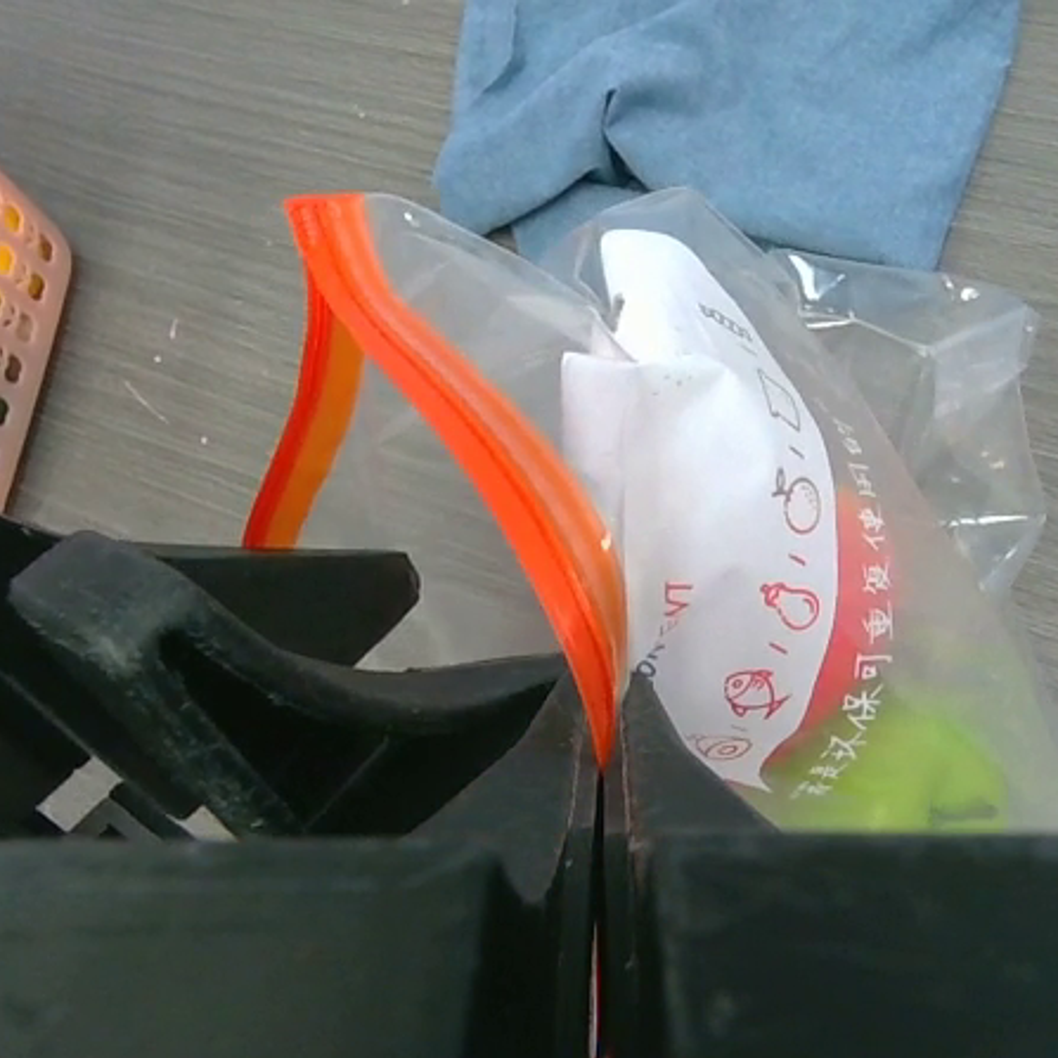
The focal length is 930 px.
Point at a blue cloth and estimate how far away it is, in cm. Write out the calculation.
Position in the image: (827, 119)
Edge pixels: (450, 133), (983, 133)
Span in the image = 983 - 450 = 533 px
Physical span ≈ 23.2 cm
Depth = focal length * physical span / span in the image = 930 * 23.2 / 533 = 40.5 cm
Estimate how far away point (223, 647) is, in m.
0.089
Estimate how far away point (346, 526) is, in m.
0.410
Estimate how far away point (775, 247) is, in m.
0.379
